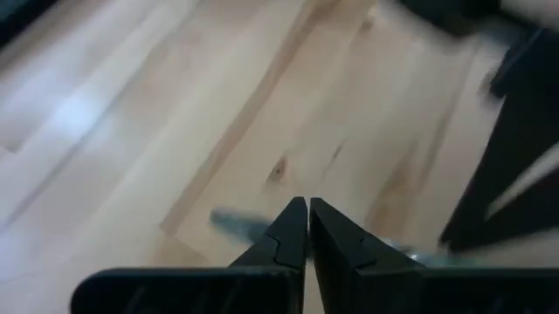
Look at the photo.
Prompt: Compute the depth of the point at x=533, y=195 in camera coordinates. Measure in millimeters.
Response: about 105mm

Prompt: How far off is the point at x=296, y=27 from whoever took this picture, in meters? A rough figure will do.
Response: about 0.24m

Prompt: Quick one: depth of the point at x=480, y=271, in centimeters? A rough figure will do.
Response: about 4cm

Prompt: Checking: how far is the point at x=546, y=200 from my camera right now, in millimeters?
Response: about 103mm

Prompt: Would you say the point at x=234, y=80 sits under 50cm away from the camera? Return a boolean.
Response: true

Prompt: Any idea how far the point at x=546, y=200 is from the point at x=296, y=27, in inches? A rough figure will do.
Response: about 8in

